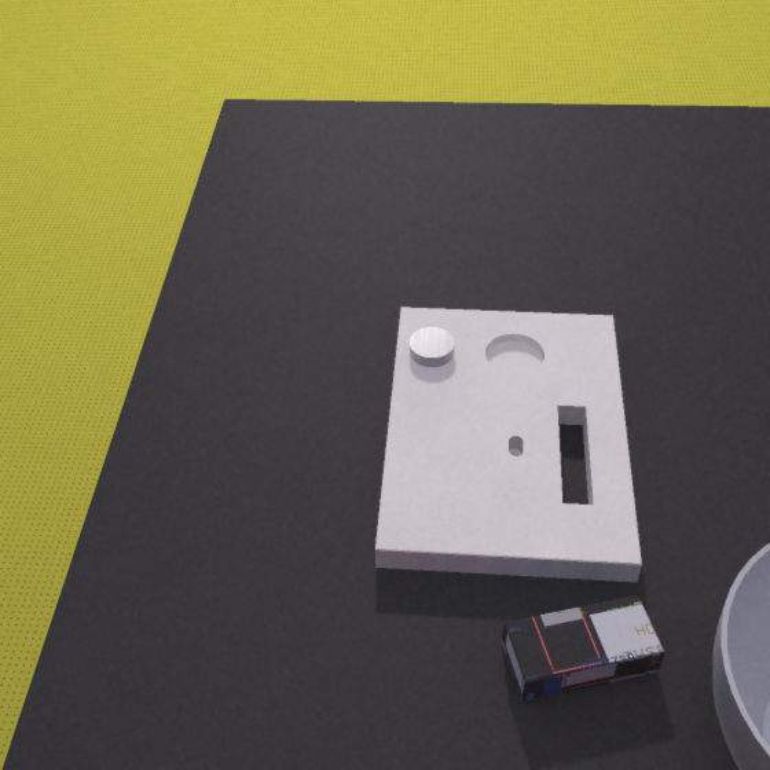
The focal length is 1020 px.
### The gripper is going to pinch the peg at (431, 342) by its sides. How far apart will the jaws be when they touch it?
about 2 centimetres

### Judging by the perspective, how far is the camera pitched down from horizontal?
about 45 degrees

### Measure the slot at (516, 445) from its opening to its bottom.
about 1 centimetre

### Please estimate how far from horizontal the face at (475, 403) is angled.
about 0 degrees

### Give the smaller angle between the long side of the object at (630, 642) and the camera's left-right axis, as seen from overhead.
about 12 degrees

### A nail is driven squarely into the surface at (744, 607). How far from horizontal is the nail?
about 14 degrees

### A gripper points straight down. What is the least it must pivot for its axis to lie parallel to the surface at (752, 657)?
about 38 degrees

